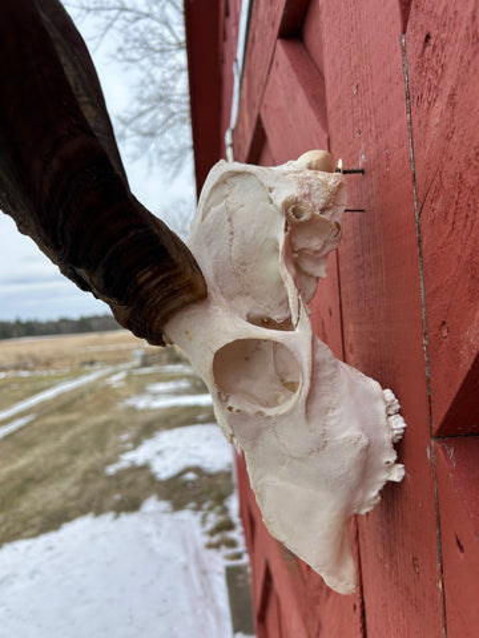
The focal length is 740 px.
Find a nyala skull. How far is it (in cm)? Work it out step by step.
Position in the image: (285, 359)
Endpoints: (241, 164), (337, 590)
Size in pixels = sqrt((337 - 241)^2 + (590 - 164)^2) = 437 px
Physical size ≈ 22.0 cm
Depth = focal length * physical size / size in pixels = 740 * 22.0 / 437 = 37.3 cm
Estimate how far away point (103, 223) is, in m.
0.304
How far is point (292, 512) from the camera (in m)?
0.383
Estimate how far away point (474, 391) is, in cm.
31.2
